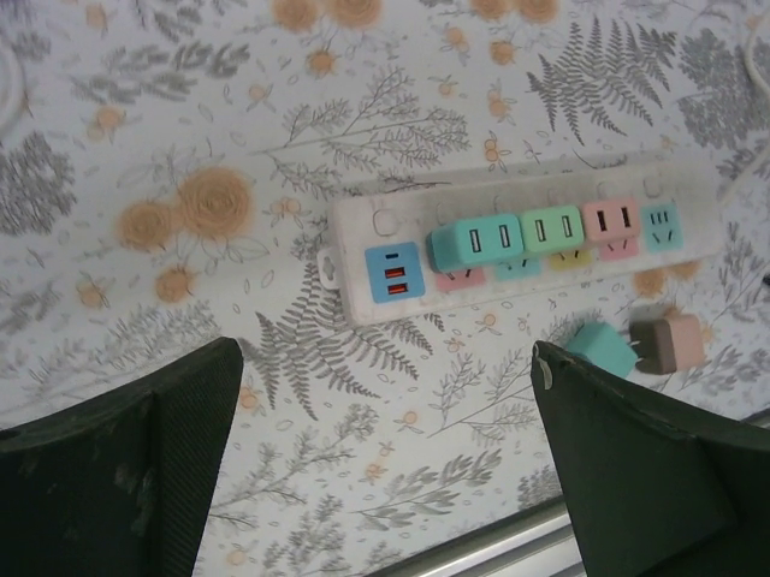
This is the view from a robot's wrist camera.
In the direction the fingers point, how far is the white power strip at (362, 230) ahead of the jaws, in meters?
0.129 meters.
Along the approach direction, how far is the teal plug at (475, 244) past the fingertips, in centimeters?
10.1 centimeters.
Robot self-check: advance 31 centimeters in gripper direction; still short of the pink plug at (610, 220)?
No.
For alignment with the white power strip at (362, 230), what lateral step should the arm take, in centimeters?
1.4 centimeters left.
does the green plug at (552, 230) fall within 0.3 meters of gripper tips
Yes.
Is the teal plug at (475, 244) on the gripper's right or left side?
Right.
